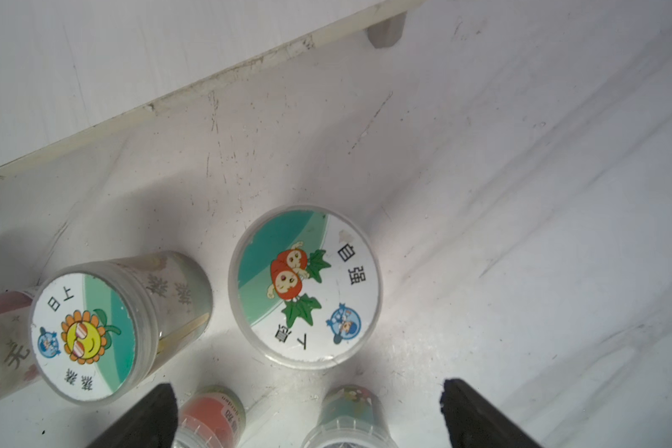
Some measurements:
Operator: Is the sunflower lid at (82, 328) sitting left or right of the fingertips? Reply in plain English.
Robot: Left.
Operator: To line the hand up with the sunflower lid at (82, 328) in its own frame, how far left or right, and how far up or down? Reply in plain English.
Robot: The gripper should go 14.0 cm left and 3.8 cm down.
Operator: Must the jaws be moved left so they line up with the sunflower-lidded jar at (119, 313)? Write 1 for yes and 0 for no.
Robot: 1
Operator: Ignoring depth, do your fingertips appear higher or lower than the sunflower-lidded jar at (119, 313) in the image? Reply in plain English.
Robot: In the image, the fingertips appear lower than the sunflower-lidded jar at (119, 313).
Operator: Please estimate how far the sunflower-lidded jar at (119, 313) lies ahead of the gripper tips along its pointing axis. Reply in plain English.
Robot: 6.9 cm.
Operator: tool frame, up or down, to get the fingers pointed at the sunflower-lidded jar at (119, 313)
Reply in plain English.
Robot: The gripper should go down.
